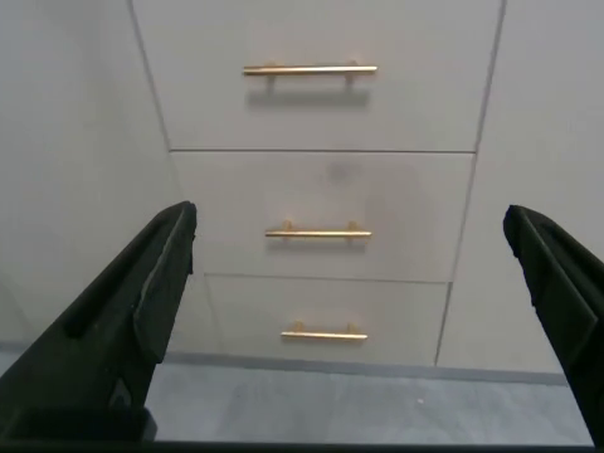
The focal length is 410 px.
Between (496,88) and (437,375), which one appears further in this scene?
(437,375)

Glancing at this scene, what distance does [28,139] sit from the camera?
588mm

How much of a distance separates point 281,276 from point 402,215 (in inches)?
9.25

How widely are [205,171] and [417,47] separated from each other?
326mm

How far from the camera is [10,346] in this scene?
965 millimetres

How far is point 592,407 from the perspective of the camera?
3.42 inches

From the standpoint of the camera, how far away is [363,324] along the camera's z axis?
76.0cm

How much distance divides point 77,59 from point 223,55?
0.592 ft

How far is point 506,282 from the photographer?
0.66 meters

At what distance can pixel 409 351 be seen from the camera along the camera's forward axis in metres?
0.80

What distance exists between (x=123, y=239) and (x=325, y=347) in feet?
1.43

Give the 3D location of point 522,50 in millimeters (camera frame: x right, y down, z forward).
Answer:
(249, -198, 446)

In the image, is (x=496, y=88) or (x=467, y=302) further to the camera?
(x=467, y=302)

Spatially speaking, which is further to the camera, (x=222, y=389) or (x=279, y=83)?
(x=222, y=389)

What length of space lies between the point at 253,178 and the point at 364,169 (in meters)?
0.16

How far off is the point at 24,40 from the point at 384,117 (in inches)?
17.53

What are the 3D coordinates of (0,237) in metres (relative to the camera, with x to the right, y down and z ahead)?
(-0.519, 0.018, 0.725)

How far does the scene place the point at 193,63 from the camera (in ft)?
1.64

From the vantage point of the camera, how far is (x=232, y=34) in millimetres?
473

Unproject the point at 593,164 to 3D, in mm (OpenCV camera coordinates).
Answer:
(383, -82, 515)

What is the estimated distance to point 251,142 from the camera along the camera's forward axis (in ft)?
1.83
